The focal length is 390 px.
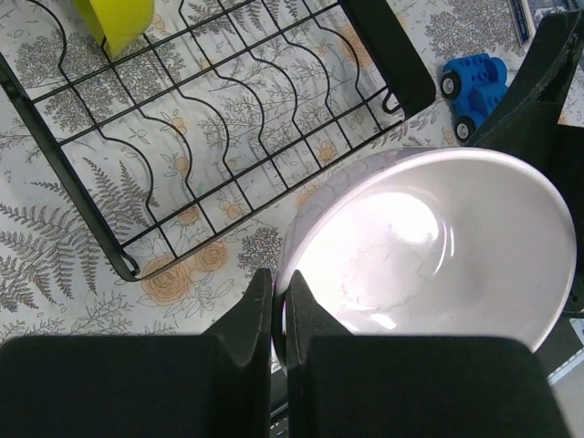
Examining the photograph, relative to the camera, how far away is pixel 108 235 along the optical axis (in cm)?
26.5

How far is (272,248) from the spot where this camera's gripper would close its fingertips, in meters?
0.199

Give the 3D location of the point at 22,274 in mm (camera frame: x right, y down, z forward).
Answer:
(-209, 43, 299)

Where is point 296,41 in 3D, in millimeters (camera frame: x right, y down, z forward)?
(4, -169, 375)

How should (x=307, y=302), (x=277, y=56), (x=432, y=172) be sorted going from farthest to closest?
(x=277, y=56) → (x=432, y=172) → (x=307, y=302)

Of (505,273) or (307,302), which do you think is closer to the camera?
(307,302)

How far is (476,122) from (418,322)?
0.275m

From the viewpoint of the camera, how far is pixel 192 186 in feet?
1.106

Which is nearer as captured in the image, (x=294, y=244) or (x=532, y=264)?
(x=294, y=244)

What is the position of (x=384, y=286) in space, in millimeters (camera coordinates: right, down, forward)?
(40, 29, 170)

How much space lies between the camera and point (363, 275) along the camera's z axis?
16.6cm

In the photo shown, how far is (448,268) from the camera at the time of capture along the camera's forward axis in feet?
0.550

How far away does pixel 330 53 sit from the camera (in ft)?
1.255

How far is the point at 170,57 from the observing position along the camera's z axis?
1.131 feet

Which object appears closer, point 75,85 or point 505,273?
point 505,273

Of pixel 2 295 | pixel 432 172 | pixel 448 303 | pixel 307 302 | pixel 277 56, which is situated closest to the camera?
pixel 307 302

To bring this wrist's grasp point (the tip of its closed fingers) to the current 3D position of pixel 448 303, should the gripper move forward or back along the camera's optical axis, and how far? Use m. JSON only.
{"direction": "forward", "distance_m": 0.020}

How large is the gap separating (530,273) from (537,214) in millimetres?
25

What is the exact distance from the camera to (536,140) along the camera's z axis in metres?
0.191

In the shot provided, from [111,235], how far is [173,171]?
86mm

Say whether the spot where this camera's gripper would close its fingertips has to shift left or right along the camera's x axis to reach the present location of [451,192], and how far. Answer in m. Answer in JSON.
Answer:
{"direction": "right", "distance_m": 0.064}

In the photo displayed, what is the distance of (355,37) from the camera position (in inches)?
15.41

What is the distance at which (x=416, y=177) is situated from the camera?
0.480ft

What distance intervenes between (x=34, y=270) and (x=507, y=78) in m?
0.493

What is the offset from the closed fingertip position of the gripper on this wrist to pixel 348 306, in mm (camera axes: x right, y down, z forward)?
(28, 17, 20)

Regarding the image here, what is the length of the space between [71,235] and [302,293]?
0.266 metres

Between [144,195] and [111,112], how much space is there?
75 mm
